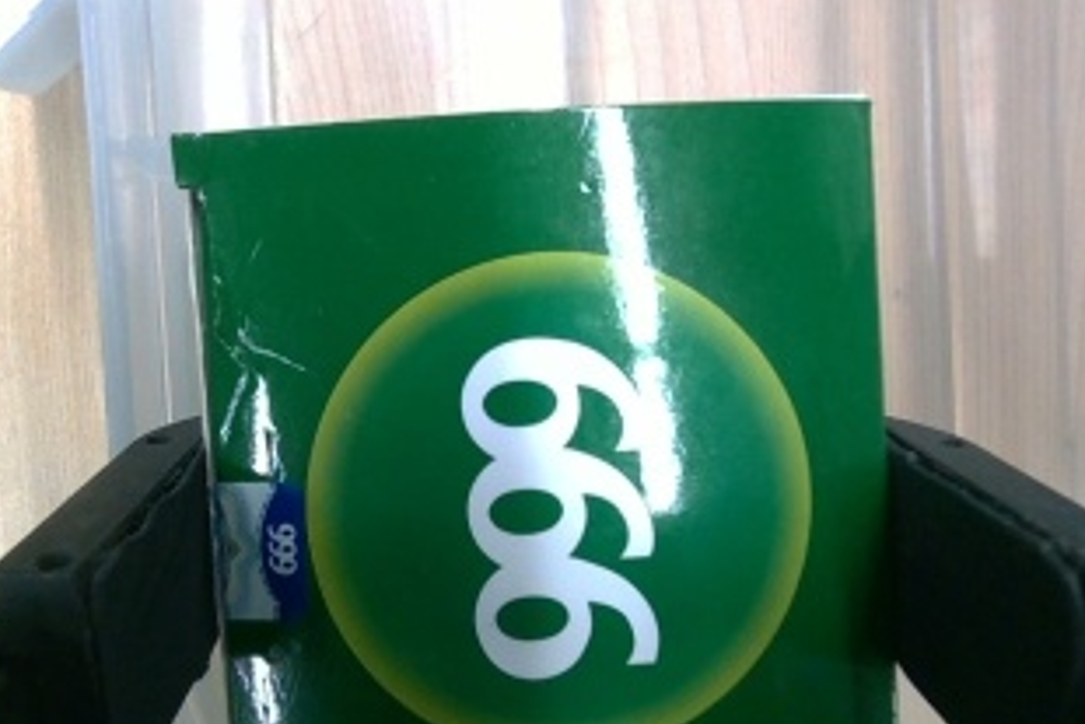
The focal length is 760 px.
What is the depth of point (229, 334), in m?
0.077
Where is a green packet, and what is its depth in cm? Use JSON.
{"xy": [540, 309], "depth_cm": 7.6}
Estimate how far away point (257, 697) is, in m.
0.081
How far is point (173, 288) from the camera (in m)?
0.187
